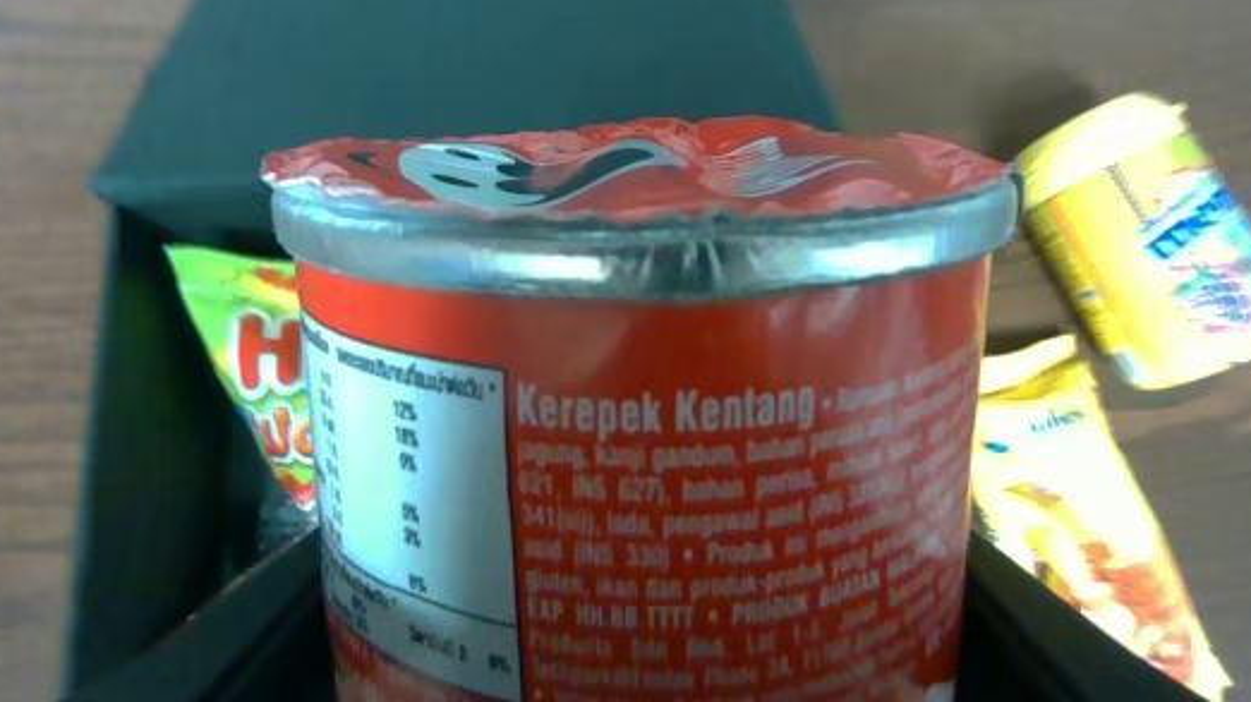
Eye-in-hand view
Question: Reading the photo as a north-up map, which of the yellow canister or the yellow peanut-butter packet @ x=1062, y=513 would you reach first when walking in from its northern edge?
Answer: the yellow canister

Question: Scanning the photo from top to bottom, do you reach the yellow peanut-butter packet @ x=1062, y=513 before the yellow canister?
Answer: no

